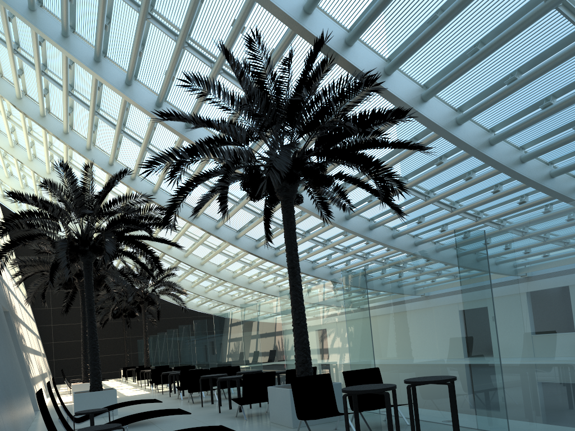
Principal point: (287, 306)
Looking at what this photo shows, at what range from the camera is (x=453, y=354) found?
7029mm

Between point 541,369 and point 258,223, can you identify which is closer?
point 541,369

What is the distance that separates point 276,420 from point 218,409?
3292mm

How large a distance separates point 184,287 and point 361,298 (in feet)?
81.0

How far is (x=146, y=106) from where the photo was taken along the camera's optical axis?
13.8 metres

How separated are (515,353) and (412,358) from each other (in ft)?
6.56

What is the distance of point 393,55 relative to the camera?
9.69m

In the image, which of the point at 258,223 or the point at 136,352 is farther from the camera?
the point at 136,352

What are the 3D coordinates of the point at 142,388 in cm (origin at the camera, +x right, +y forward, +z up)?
(-661, 2228, -371)

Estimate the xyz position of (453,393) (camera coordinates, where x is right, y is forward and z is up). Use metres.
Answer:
(2.26, 6.64, -1.18)

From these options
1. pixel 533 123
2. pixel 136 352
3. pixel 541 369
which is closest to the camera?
pixel 541 369

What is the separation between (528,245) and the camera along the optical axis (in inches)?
229

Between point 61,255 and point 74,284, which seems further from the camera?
point 74,284

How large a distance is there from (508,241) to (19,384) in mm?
11482

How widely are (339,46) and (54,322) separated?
3153cm

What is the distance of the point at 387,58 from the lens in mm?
9812

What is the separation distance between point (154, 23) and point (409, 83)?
5.95 metres

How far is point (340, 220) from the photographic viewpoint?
16.1 m

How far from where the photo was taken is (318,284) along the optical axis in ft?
34.9

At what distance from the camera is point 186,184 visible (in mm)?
9229

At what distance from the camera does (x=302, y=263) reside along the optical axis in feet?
72.8

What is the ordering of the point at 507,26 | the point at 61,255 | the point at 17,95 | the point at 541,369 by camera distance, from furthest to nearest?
the point at 17,95
the point at 61,255
the point at 507,26
the point at 541,369

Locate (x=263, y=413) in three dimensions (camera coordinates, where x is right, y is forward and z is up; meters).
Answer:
(-0.51, 10.25, -2.24)
